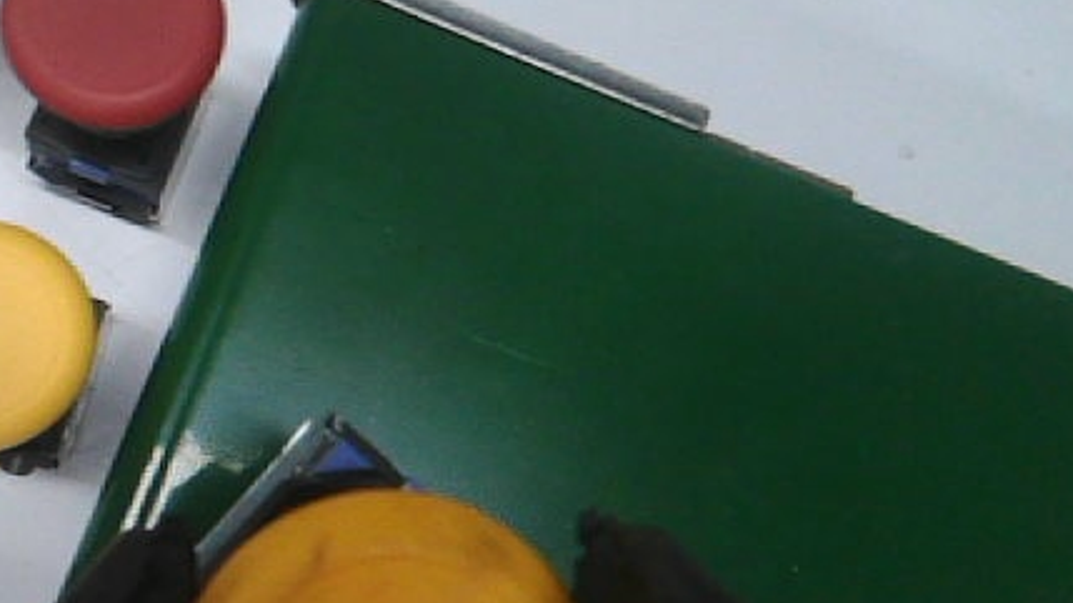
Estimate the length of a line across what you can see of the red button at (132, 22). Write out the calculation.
True span ≈ 3.7 cm
Opposite edges: (1, 22), (223, 22)
Span in pixels = 223 - 1 = 222 px
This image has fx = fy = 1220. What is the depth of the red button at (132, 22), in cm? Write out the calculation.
Distance from the camera = focal length · true span / span in pixels = 1220 · 3.7 / 222 = 20.3 cm
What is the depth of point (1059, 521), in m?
0.233
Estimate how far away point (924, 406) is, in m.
0.232
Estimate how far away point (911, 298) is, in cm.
23.4
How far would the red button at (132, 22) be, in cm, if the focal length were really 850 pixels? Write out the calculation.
Distance from the camera = focal length · true span / span in pixels = 850 · 3.7 / 222 = 14.2 cm
